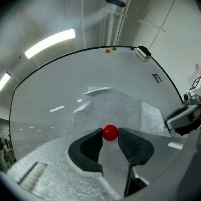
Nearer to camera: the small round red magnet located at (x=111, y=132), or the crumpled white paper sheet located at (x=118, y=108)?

The small round red magnet

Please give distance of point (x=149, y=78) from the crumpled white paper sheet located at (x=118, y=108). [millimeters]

224 mm

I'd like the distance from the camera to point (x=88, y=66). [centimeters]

25.2 cm

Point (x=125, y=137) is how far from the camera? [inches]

2.8 in

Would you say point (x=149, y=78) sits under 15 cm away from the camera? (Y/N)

N

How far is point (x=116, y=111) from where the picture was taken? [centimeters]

17.3 cm

